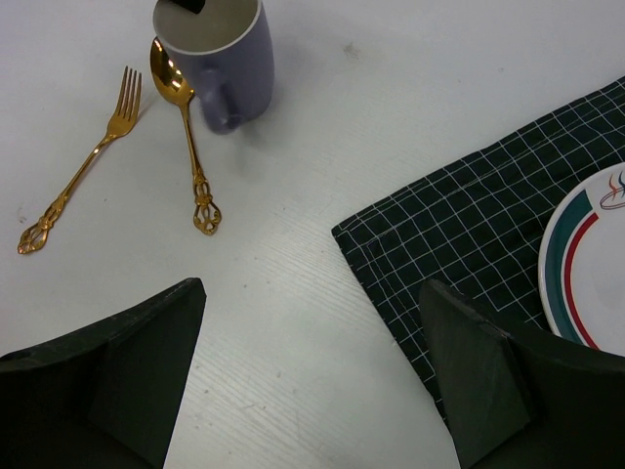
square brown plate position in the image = not in frame
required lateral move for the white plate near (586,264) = right
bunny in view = false
